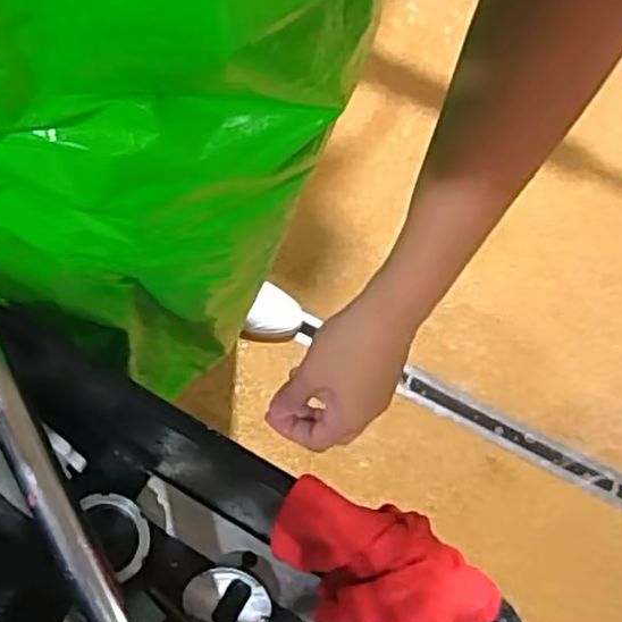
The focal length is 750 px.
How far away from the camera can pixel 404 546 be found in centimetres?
56.6

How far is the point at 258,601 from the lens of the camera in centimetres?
73.4

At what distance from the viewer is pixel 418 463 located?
1385 millimetres

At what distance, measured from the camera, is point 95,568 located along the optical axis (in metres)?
0.583

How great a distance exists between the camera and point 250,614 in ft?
2.397

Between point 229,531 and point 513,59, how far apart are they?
1.831 ft

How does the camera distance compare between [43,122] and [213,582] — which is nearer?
[43,122]

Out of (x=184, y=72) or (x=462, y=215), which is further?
(x=462, y=215)

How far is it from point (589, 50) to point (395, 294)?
0.157 metres

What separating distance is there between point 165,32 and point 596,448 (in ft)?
4.473

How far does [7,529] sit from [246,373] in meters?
0.678

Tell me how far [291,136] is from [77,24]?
0.519 feet

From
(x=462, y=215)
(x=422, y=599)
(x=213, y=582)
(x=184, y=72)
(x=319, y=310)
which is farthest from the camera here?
(x=319, y=310)

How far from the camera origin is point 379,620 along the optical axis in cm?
56.6

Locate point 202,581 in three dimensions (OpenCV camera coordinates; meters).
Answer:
(-0.110, 0.270, 0.731)

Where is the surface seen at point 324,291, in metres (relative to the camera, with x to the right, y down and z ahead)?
(0.017, -0.038, 1.496)

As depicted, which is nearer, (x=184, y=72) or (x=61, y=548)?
(x=184, y=72)

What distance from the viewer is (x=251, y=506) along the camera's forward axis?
2.377 ft

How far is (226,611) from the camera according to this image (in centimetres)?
73.7

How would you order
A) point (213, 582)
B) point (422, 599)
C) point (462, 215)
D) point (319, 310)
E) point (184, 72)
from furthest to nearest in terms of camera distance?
point (319, 310)
point (213, 582)
point (422, 599)
point (462, 215)
point (184, 72)

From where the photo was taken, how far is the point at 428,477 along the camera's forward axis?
137.6cm

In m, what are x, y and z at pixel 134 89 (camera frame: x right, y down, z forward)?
(-0.076, -0.094, 0.309)

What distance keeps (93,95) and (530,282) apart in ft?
4.353
